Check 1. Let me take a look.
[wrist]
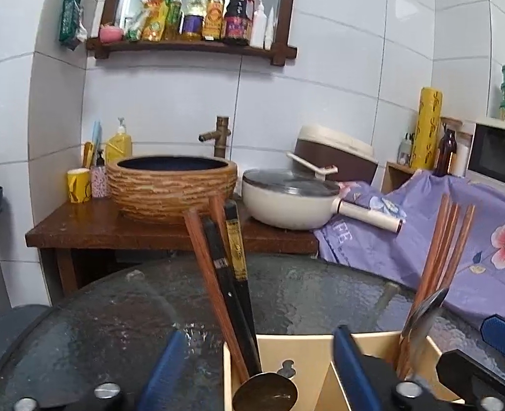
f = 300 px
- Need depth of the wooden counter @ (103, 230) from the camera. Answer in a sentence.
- I'd say 704 mm.
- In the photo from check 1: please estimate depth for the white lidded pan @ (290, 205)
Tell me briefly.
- Somewhere near 764 mm.
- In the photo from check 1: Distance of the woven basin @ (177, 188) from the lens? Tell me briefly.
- 717 mm, roughly.
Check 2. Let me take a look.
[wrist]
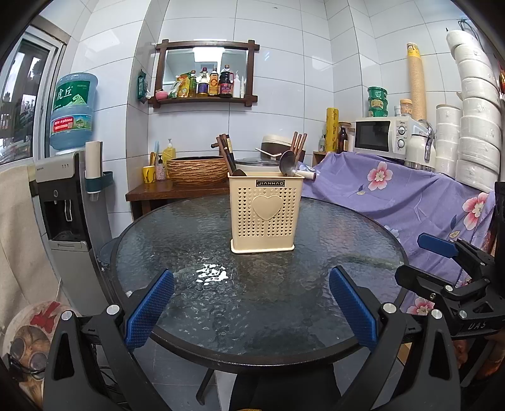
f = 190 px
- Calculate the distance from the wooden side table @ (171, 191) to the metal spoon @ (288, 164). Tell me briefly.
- 701 mm or so.
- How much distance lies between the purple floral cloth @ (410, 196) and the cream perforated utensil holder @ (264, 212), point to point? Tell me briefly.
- Just about 703 mm.
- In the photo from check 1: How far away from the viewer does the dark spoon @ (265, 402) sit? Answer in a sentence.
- Its depth is about 132 mm.
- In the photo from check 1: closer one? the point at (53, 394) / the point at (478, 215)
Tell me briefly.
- The point at (53, 394), it seems.
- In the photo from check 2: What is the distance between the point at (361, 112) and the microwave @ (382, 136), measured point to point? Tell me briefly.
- approx 365 mm
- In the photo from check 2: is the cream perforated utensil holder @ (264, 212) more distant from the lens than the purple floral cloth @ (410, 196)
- no
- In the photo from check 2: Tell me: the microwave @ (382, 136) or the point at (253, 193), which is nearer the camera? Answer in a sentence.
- The point at (253, 193) is the nearer one.
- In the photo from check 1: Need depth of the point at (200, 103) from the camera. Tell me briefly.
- About 1078 mm.
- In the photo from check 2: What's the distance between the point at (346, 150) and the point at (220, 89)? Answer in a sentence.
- My estimate is 954 mm.
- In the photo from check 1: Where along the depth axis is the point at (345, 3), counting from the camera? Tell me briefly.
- Estimated at 1038 mm.
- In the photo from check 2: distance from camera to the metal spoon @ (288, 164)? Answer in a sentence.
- The camera is 391 mm from the metal spoon @ (288, 164).
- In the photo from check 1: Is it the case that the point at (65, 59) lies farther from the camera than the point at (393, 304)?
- yes
